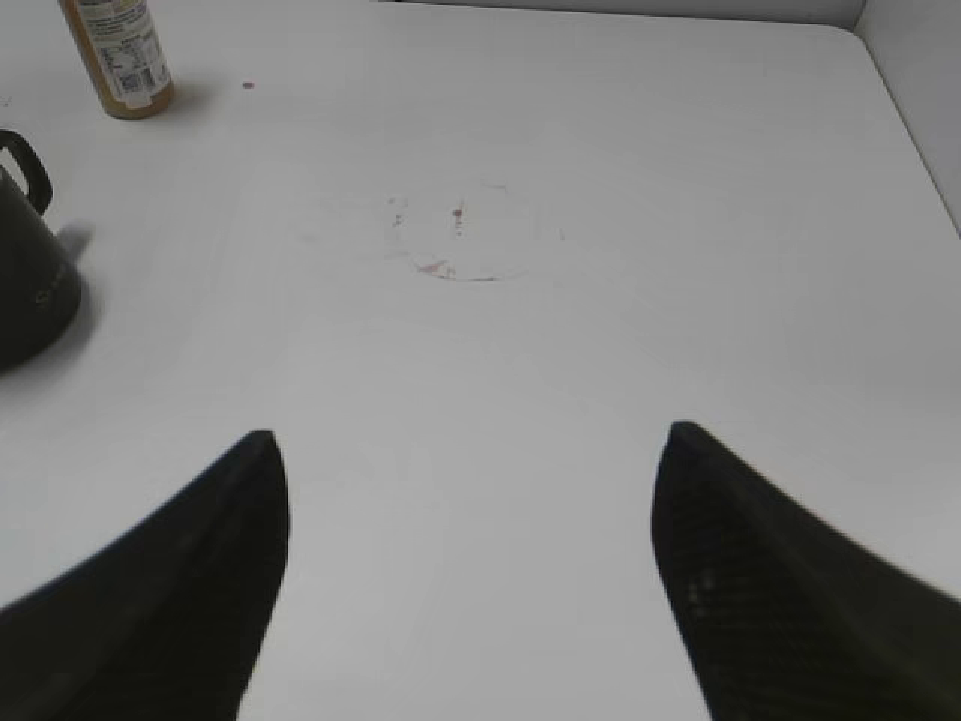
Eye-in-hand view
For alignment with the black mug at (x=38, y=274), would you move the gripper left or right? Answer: Pretty sure it's left.
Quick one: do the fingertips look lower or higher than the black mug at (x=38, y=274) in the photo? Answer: In the photo, the fingertips appear lower than the black mug at (x=38, y=274).
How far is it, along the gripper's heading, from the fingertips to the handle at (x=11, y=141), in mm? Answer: That'd be 335 millimeters.
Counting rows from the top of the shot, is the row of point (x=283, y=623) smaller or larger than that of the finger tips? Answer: The row number is larger for point (x=283, y=623).
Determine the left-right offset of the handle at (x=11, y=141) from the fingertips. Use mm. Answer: Just about 257 millimeters left.
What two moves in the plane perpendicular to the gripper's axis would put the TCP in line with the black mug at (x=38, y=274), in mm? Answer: It's 214 millimeters left and 53 millimeters down in the gripper's frame.
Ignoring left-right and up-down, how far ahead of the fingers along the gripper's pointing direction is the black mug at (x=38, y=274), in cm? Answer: Something like 25.6 centimeters.
